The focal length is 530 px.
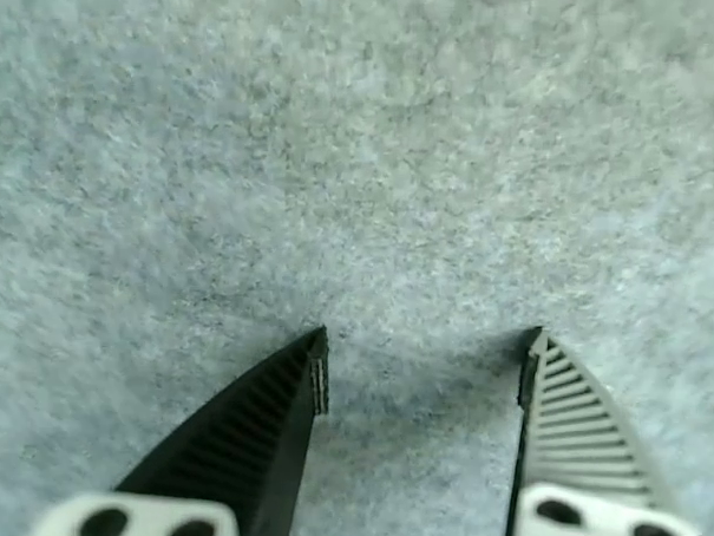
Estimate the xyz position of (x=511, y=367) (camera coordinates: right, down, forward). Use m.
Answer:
(0.034, 0.022, 0.118)

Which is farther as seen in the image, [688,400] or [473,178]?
[688,400]

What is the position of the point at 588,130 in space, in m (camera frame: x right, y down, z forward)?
(0.041, -0.024, 0.094)

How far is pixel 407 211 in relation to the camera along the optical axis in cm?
10.1

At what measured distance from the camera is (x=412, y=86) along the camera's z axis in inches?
3.59

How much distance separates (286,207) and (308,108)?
0.062 ft

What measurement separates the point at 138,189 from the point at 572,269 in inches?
3.37

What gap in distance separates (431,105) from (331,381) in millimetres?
64

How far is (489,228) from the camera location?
10.3cm

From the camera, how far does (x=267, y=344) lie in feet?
0.38

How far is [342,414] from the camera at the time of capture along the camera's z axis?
0.410ft

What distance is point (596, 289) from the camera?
109 millimetres

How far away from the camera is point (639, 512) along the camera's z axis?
73 millimetres

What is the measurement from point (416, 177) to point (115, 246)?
6.0cm

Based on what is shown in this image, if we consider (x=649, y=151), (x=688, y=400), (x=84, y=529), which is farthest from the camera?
(x=688, y=400)

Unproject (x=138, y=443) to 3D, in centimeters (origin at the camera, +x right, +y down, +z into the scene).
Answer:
(-5.3, 4.3, 13.0)

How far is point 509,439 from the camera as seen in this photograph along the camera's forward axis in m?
0.13

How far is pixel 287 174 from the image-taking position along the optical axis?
0.10 m

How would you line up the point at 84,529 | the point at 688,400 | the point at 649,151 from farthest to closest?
the point at 688,400, the point at 649,151, the point at 84,529

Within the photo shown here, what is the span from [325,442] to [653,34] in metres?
0.11

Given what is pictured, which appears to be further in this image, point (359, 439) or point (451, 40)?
point (359, 439)

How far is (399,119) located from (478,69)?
0.01 metres

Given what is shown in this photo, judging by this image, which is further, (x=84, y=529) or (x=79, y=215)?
(x=79, y=215)
